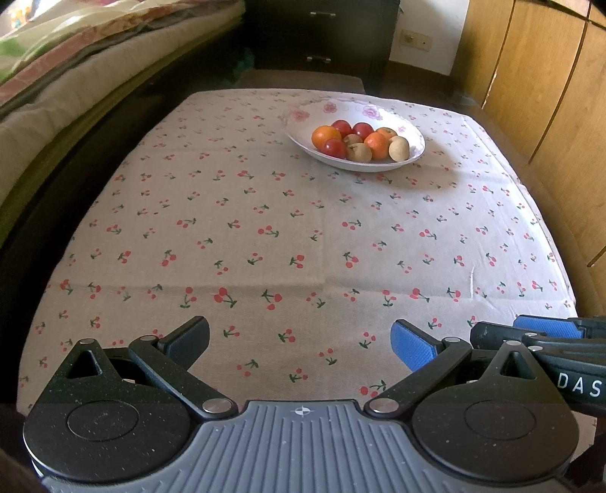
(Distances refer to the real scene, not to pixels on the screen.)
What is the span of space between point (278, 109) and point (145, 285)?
14.00 inches

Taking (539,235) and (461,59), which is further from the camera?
(461,59)

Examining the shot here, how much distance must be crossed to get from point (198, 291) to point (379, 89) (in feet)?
3.814

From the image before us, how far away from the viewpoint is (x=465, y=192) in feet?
1.054

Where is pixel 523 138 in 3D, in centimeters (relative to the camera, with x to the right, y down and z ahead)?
(78.7, -41.6, 71.0)

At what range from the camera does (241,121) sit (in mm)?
392

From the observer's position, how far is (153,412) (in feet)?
0.173

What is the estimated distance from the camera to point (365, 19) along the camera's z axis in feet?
2.531

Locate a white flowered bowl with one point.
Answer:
(410, 157)

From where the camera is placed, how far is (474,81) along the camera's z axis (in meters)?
0.968

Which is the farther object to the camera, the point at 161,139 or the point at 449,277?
the point at 161,139

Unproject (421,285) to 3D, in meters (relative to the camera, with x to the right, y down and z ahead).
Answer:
(0.107, 0.026, 0.237)

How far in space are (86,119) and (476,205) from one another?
1.716 feet

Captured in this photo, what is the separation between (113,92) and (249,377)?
42.4cm

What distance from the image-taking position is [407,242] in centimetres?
26.7

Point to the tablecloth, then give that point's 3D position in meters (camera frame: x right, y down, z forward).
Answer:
(288, 227), at (-0.012, -0.027, 0.268)

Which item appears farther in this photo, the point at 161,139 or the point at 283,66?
the point at 283,66

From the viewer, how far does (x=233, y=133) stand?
36.7 centimetres

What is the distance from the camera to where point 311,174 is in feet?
1.044
